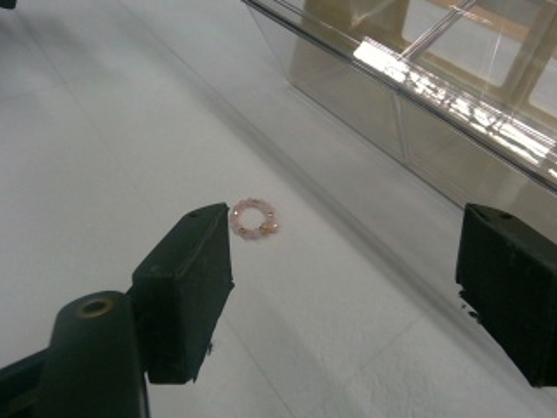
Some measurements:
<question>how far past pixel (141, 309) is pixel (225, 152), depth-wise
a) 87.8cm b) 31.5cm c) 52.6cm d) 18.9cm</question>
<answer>d</answer>
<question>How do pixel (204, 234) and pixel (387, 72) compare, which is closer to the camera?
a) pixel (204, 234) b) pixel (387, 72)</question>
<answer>a</answer>
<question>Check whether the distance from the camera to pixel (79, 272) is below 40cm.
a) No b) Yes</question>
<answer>b</answer>
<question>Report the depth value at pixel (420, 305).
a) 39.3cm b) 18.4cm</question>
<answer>b</answer>
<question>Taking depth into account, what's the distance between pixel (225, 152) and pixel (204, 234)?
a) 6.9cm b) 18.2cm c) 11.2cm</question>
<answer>b</answer>
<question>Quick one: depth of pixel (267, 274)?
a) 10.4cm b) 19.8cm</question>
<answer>b</answer>
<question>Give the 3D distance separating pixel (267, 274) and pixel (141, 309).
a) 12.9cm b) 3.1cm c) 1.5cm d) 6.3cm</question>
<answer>a</answer>
